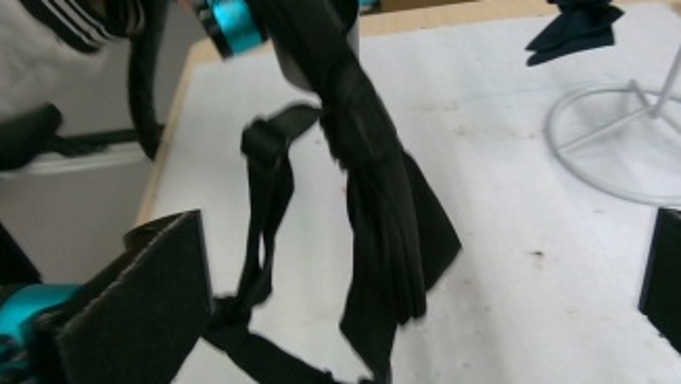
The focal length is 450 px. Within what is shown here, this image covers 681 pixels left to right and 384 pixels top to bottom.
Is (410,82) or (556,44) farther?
(410,82)

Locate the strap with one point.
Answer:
(264, 272)

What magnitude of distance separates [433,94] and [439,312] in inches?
8.46

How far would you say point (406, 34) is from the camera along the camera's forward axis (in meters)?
0.483

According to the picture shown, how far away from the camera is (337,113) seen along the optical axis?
0.369 feet

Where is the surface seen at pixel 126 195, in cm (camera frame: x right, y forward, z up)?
(-55.1, 121.5, -1.0)

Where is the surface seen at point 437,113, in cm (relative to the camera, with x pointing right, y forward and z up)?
(8.3, 38.1, 6.6)

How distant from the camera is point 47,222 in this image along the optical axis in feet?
3.873

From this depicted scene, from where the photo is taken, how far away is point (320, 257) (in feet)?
0.958

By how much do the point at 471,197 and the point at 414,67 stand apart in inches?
6.91

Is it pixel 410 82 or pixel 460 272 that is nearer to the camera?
pixel 460 272

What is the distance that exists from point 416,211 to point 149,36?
0.985 ft

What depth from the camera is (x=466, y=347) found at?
236 mm

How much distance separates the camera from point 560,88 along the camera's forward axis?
0.384 meters

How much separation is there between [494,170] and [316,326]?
170mm

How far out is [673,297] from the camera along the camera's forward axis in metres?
0.073

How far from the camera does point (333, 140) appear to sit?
115 millimetres

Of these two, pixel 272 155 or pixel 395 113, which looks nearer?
pixel 272 155
